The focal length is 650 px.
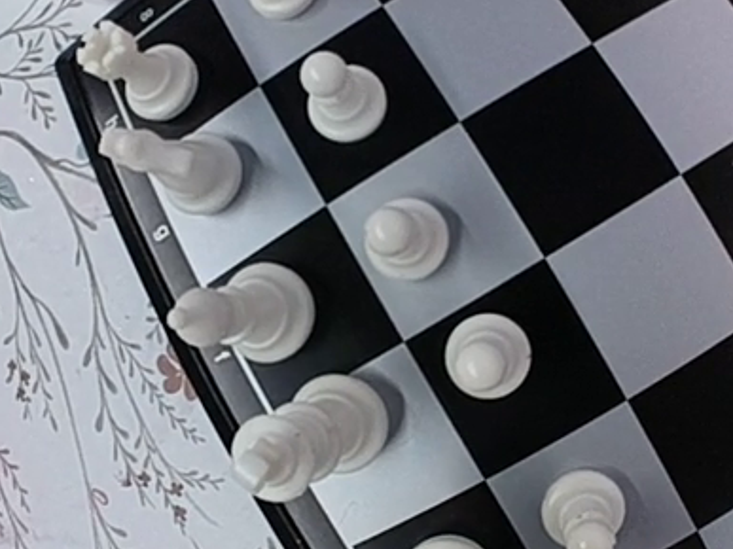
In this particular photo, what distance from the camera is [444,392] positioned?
0.401 feet

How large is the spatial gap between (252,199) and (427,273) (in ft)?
0.133

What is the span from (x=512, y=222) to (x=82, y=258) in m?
0.114

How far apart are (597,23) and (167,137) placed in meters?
0.096

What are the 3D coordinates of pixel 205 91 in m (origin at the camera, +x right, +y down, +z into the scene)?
(-0.036, -0.041, 0.138)

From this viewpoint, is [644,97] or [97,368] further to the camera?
[97,368]

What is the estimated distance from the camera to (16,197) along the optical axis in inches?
6.78

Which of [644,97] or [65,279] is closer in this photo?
[644,97]

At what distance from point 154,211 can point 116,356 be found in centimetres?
4.5

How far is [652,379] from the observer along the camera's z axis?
0.112 m

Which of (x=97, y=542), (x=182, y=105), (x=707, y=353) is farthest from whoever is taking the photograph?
(x=97, y=542)

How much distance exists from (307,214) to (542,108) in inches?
2.02

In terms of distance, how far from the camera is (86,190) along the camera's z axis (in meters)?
0.165

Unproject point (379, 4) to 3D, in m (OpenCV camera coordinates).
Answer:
(0.002, -0.057, 0.129)

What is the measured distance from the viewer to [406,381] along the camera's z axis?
12.4 centimetres

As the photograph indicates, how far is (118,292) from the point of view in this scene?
16.1 cm

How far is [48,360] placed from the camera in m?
0.167

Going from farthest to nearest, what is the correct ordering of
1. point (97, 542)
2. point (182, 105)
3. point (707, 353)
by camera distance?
point (97, 542) > point (182, 105) > point (707, 353)

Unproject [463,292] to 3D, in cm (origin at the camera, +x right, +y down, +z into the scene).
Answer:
(1.8, 0.3, 12.2)

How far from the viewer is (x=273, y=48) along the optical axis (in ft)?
0.441

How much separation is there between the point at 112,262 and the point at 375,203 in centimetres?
7.8

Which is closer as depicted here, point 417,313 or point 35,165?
point 417,313

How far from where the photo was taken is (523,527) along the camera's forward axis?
4.61 inches
